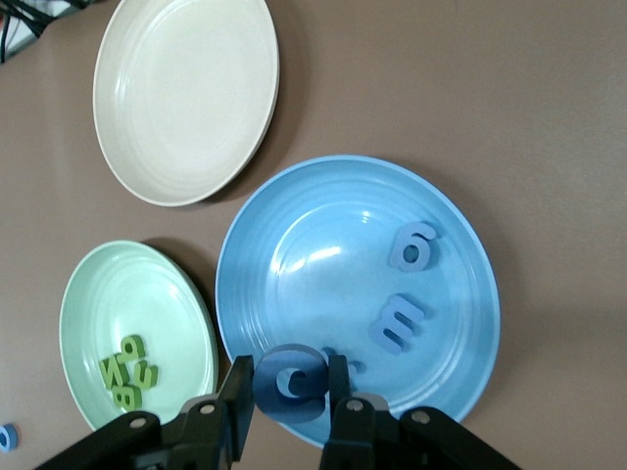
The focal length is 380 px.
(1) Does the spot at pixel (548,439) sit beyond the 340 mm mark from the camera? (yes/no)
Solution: No
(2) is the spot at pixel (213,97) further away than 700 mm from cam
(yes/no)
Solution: No
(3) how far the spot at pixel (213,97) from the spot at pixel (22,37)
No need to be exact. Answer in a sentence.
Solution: From the spot at pixel (213,97) to the spot at pixel (22,37) it is 290 mm.
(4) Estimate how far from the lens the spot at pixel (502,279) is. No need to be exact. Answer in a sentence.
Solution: Seen from the camera, the spot at pixel (502,279) lies at a depth of 229 mm.
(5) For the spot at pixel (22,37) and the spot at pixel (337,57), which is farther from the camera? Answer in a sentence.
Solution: Out of the spot at pixel (22,37) and the spot at pixel (337,57), the one further from the camera is the spot at pixel (22,37).
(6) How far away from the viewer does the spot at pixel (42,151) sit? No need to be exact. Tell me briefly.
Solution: The spot at pixel (42,151) sits 415 mm from the camera.
